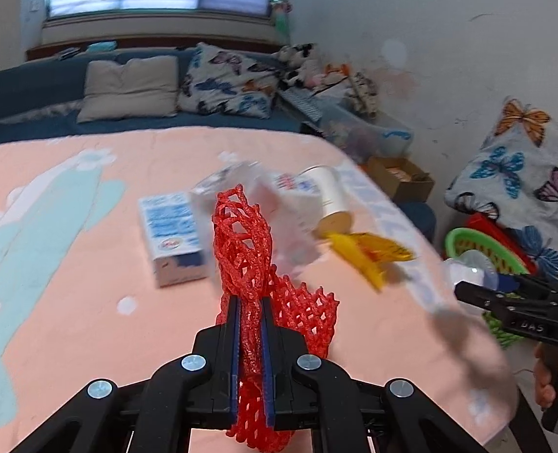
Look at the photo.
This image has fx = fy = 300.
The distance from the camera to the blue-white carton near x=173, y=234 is 11.5in.
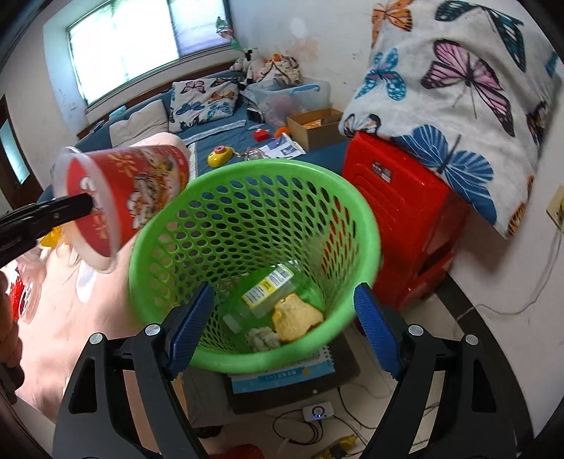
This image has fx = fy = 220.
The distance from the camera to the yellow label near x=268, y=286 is 14.8in.
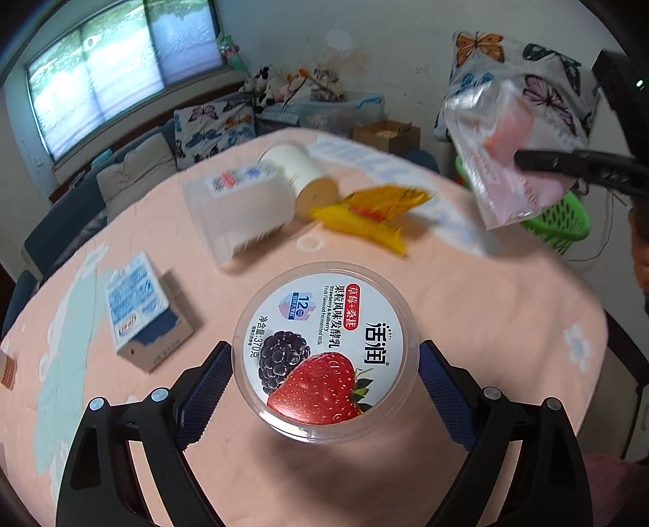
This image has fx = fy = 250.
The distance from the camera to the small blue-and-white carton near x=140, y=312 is 6.3in.
